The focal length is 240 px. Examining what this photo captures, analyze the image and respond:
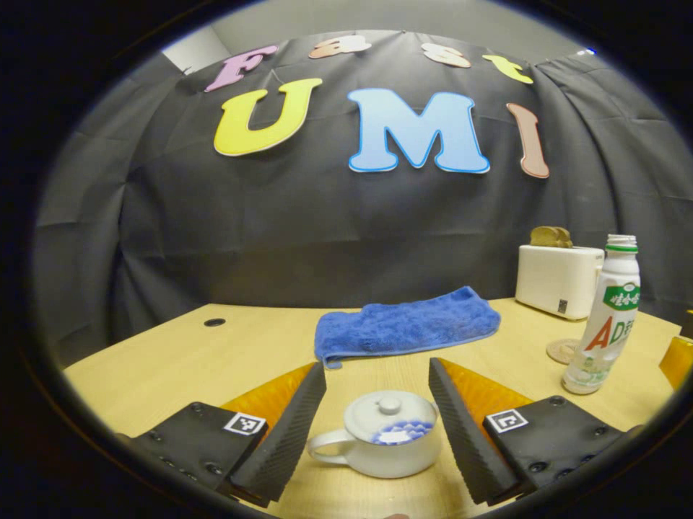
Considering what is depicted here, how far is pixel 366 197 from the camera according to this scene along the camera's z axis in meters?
0.60

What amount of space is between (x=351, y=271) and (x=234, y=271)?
1.206ft

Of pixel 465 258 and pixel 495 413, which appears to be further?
pixel 465 258

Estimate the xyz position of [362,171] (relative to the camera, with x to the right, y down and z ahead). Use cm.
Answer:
(4.0, -27.5, 58.9)

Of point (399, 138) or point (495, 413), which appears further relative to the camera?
point (399, 138)

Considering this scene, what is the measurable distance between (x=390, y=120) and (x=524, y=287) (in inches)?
25.39

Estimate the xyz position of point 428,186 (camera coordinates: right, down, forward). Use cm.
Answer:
(21.2, -22.1, 54.6)

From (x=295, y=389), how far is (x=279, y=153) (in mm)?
716

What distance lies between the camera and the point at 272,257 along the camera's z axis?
0.65 metres

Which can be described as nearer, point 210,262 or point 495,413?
point 495,413

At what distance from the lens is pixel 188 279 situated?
0.64 metres

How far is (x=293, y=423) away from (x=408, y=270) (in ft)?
1.89

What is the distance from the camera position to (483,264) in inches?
22.10

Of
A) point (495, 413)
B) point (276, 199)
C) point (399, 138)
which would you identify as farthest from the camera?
point (276, 199)

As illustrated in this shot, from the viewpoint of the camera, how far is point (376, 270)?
63.1 cm

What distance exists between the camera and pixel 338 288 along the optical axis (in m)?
0.65

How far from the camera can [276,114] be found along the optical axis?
2.032 feet

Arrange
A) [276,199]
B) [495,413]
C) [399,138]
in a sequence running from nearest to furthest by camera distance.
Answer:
[495,413] → [399,138] → [276,199]

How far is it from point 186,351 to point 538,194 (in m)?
1.03

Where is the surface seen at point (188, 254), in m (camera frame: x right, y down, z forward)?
(-0.535, -0.019, 0.639)

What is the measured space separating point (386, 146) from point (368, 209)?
0.682ft

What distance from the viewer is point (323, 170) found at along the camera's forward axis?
2.031 feet

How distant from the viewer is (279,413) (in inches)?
3.05
